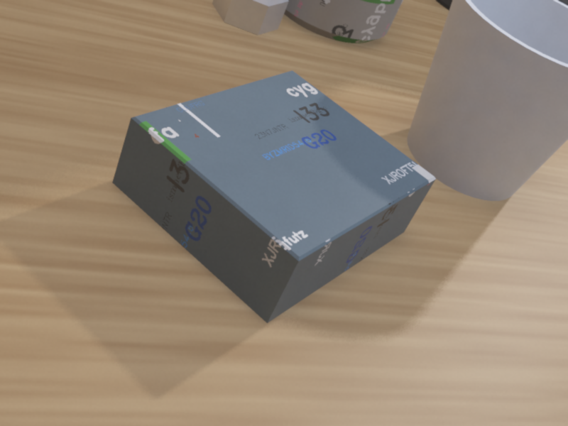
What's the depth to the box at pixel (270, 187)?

Measured from the camera, the box at pixel (270, 187) is 25.8 centimeters away.

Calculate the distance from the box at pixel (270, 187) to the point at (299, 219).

The estimated distance from the point at (299, 219) to the box at pixel (270, 187) is 1.6 centimeters.

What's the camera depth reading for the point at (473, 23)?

The image puts the point at (473, 23) at a depth of 32.1 centimeters.

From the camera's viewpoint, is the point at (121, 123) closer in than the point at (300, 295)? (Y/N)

N

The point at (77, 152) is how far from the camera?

The point at (77, 152) sits 28.5 centimeters from the camera.

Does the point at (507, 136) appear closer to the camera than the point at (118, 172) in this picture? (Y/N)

N

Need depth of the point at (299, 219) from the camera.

The depth at the point at (299, 219) is 25.1 centimeters.

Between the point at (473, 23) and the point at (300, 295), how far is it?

The segment joining the point at (300, 295) and the point at (473, 23) has a length of 13.9 centimeters.

